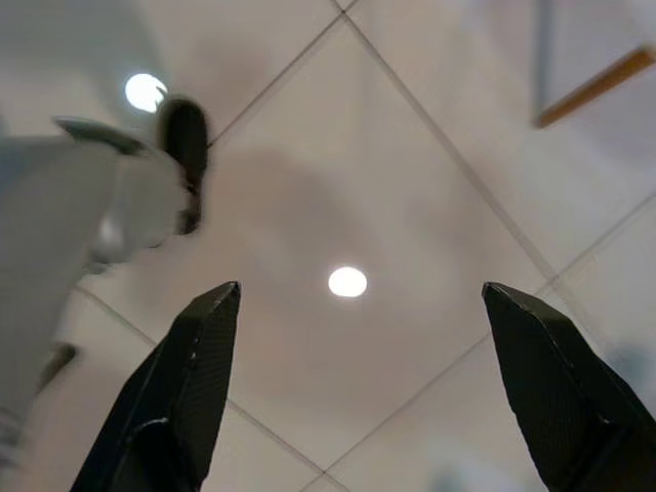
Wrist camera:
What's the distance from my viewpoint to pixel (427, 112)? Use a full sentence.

From the viewpoint of this photo, pixel (427, 112) is 62.5 centimeters away.

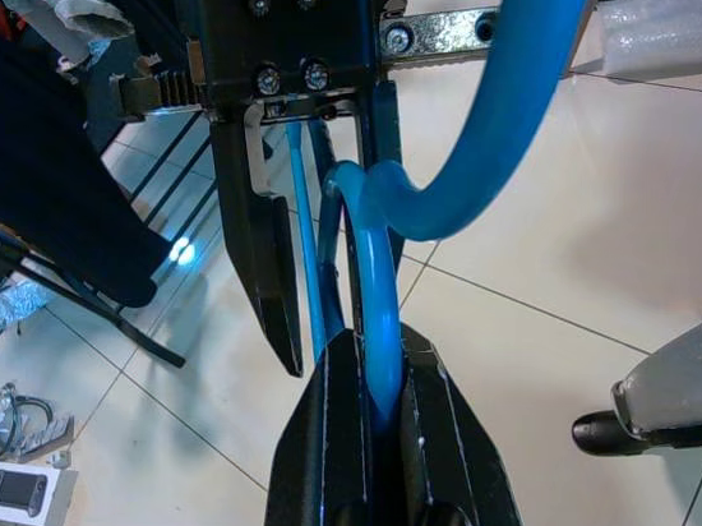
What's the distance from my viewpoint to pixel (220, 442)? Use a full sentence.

From the viewpoint of this photo, pixel (220, 442) is 106.5 centimeters away.

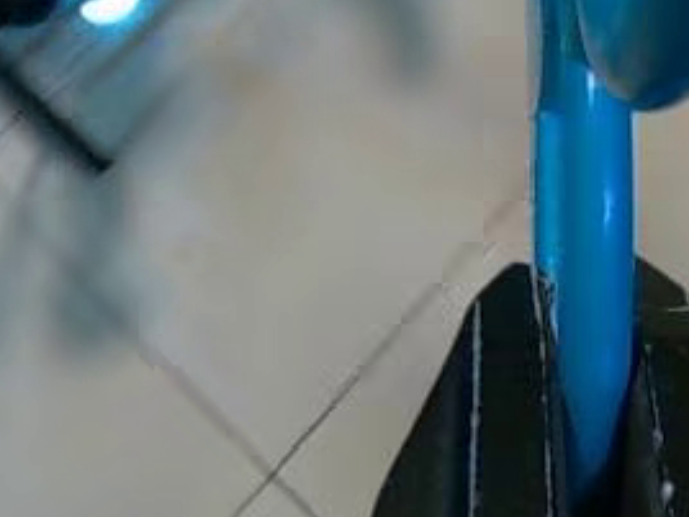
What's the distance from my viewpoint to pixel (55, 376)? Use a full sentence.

From the viewpoint of this photo, pixel (55, 376) is 111.2 centimeters away.

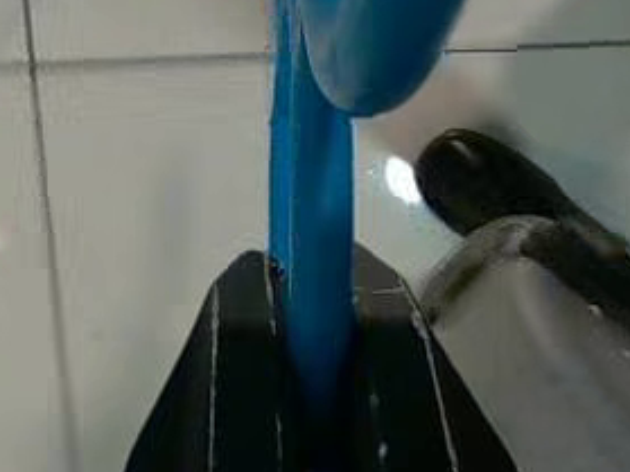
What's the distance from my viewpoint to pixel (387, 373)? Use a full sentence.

From the viewpoint of this photo, pixel (387, 373) is 7.9 centimeters away.

